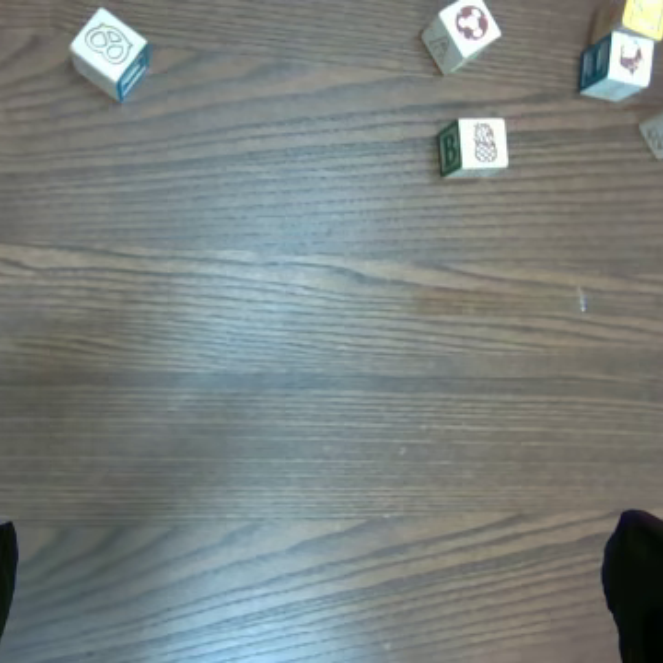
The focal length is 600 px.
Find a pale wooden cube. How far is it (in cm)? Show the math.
Position in the image: (472, 140)
Edges: (439, 150), (507, 144)
Size in pixels = sqrt((507 - 439)**2 + (150 - 144)**2) = 68 px
Physical size ~ 4.0 cm
Distance from the camera = focal length * physical size / size in pixels = 600 * 4.0 / 68 = 35.3 cm
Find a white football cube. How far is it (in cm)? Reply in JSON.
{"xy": [619, 58], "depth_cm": 37.7}
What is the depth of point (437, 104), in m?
0.386
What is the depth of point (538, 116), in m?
0.399
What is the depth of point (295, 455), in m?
0.368
